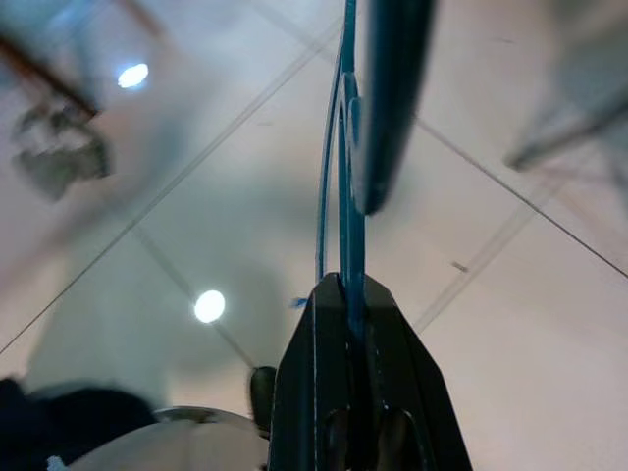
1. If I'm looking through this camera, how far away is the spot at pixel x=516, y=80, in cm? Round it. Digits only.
85
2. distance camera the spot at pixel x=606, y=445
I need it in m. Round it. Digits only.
0.63
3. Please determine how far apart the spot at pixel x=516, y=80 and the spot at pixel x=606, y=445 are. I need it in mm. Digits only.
697
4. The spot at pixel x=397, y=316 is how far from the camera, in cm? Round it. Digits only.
8
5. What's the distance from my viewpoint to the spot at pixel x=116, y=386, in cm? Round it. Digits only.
79
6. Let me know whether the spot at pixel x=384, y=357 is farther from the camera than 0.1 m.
Nope.
